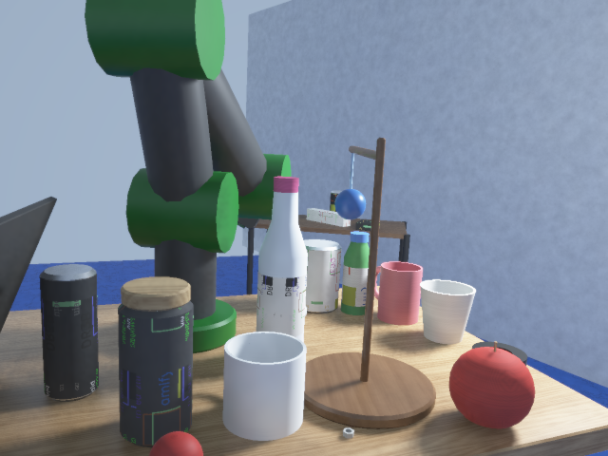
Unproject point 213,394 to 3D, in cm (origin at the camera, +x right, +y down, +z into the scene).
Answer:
(-9.8, 18.0, 55.3)

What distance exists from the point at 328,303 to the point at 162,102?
417 millimetres

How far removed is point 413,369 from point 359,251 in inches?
9.85

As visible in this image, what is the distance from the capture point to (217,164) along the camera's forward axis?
72.6 cm

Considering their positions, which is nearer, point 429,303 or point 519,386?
point 519,386

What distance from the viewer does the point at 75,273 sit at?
51.2cm

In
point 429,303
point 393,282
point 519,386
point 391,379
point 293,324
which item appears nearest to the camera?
point 519,386

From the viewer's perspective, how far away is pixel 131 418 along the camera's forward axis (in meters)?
0.447

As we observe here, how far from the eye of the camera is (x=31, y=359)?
61.7cm

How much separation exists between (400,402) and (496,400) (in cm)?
9.6

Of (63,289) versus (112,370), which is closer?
(63,289)

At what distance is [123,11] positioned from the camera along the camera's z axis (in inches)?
20.37

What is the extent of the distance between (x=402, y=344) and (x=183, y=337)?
0.370m

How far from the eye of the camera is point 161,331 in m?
0.433

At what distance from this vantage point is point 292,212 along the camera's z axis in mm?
607

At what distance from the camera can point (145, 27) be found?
0.518 metres

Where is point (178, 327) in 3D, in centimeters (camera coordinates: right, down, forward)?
(-10.9, 8.6, 44.2)
